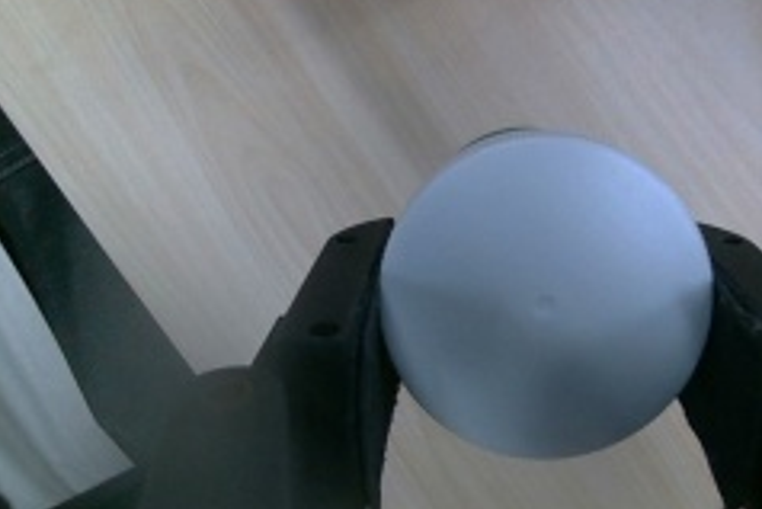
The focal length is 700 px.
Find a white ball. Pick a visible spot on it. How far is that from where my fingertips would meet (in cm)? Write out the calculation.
Where the fingertips would meet: at (524, 273), depth ~ 11.2 cm
White ball: at (545, 315), depth ~ 8.4 cm
Ahead = object depth - fingertip depth = 8.4 - 11.2 = -2.8 cm
Right of the fingertips ~ 0.0 cm
Down from the fingertips ~ 0.3 cm
Total distance = sqrt(ahead**2 + right**2 + down**2) = sqrt((-2.8)**2 + 0.0**2 + 0.3**2) = 2.8 cm
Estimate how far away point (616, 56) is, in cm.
24.8
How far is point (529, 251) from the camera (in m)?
0.084
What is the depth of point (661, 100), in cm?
25.0
